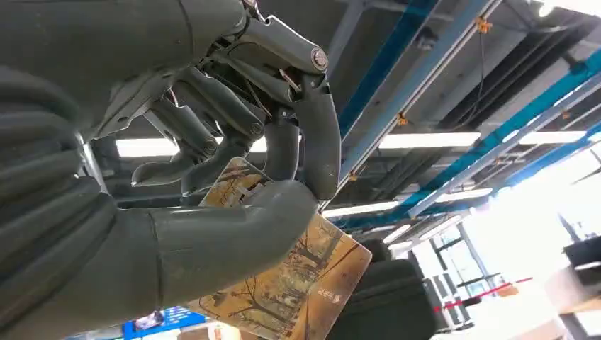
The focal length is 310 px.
What's the distance between the spot at (375,293) and the spot at (390,289)? [mm] Digits only.
=> 22
What's the distance between the spot at (362,304) and the spot at (400,287)? [mm] Digits only.
=> 57
What's the distance between the spot at (390,292) and the spot at (403,305)? [mm] Digits only.
=> 23
What's the z-distance of the spot at (390,292) from the camera? [mm] Digits only.
=> 381
From this vantage point, how far off is the spot at (390,289)? [mm] Digits only.
=> 384
How far does the spot at (403,305) lie from the point of view of this shot? [mm] Digits only.
=> 380
Tell me the distance between the camera and the spot at (400,287). [mm] Digits only.
=> 388
Work out how far the spot at (375,293) is from the camera's viewpoint. [mm] Digits only.
=> 377
